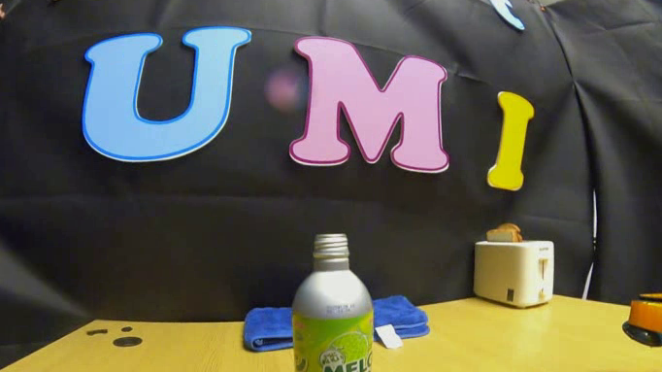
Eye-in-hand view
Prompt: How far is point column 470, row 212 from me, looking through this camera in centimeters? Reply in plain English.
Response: Point column 470, row 212 has a depth from the camera of 69.7 cm.

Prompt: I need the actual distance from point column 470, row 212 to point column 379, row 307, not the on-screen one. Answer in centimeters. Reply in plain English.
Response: The Euclidean distance from point column 470, row 212 to point column 379, row 307 measures 34.5 cm.

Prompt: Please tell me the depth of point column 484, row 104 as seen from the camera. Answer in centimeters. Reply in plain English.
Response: Along the camera's viewing axis, point column 484, row 104 is 71.6 cm out.

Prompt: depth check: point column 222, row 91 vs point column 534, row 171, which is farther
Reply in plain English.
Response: Measured from the camera, the farther of point column 222, row 91 and point column 534, row 171 is point column 534, row 171.

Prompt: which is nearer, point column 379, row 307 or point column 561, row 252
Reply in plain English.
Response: For point column 379, row 307 versus point column 561, row 252, closer to the camera is point column 379, row 307.

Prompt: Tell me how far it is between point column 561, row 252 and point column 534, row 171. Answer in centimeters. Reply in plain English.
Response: In the real scene, point column 561, row 252 and point column 534, row 171 are separated by 25.9 cm, point to point.

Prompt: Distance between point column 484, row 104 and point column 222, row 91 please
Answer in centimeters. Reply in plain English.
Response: The straight-line distance between point column 484, row 104 and point column 222, row 91 is 61.9 cm.

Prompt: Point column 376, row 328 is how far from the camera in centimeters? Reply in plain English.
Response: The estimated depth of point column 376, row 328 from the camera is 44.7 cm.

